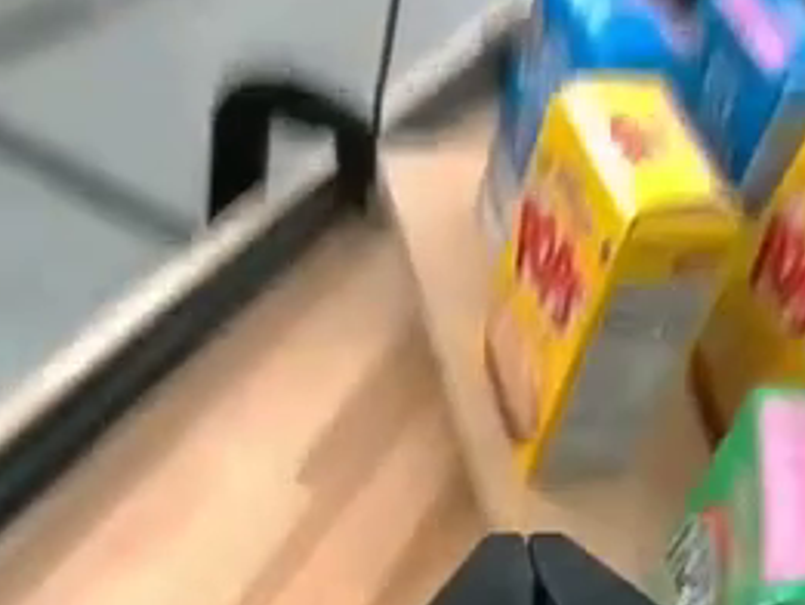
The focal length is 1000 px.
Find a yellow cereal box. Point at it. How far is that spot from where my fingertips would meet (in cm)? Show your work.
Where the fingertips would meet: pixel (537, 583), depth ~ 11.0 cm
Yellow cereal box: pixel (627, 220), depth ~ 28.7 cm
Forward = object depth - fingertip depth = 28.7 - 11.0 = 17.7 cm
Right of the fingertips ~ 4.2 cm
Down from the fingertips ~ -7.3 cm
Distance = sqrt(forward**2 + right**2 + down**2) = sqrt(17.7**2 + 4.2**2 + (-7.3)**2) = 19.6 cm
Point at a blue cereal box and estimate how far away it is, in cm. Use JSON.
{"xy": [778, 66], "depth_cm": 36.9}
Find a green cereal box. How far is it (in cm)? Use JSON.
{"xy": [791, 557], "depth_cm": 22.3}
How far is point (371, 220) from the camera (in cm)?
52.4
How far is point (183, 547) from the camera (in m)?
0.378
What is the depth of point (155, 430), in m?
0.409
